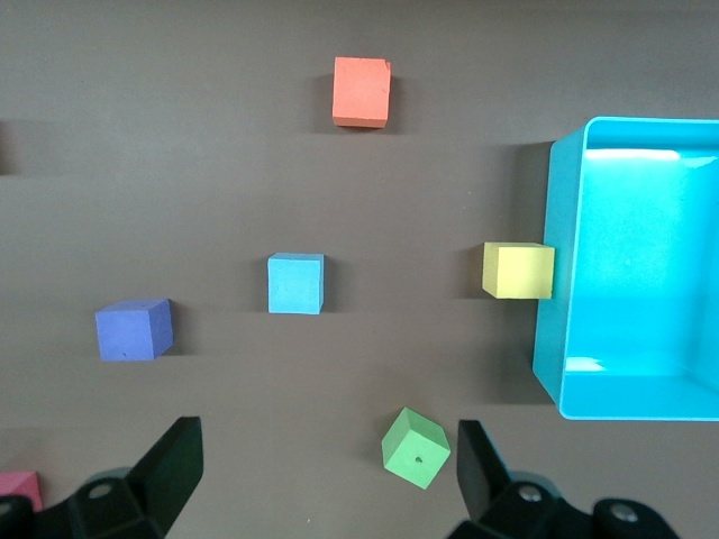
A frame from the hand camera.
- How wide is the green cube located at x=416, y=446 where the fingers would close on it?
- 8.0 cm
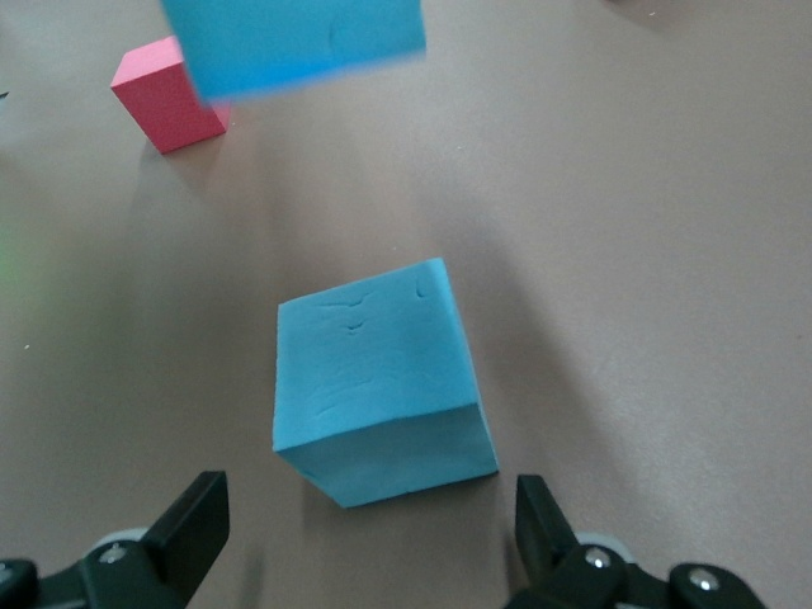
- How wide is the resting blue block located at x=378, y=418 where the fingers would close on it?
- 6.4 cm
